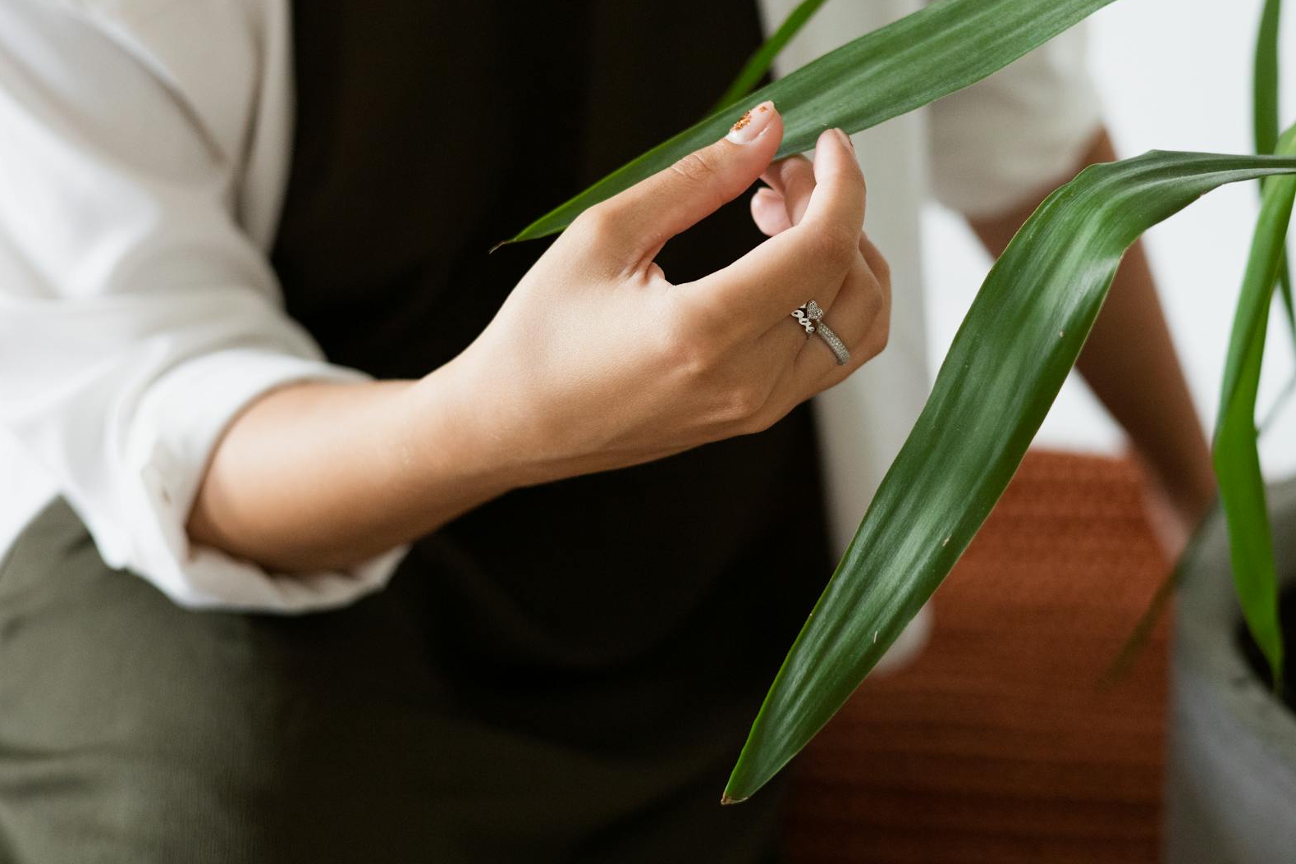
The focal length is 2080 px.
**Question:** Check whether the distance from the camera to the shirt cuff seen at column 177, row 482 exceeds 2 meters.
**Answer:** no

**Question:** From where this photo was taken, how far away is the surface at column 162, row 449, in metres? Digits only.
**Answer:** 0.846

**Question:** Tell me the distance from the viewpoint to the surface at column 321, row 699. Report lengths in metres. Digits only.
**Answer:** 0.867

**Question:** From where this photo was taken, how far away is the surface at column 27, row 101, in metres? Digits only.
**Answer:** 0.871

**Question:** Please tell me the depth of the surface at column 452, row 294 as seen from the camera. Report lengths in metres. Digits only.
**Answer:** 0.981

